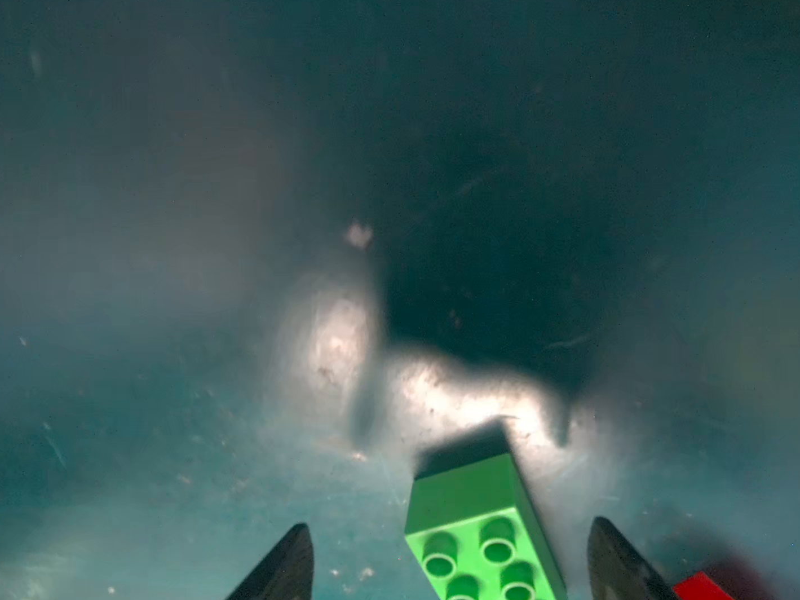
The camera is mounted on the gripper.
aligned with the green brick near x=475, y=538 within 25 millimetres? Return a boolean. true
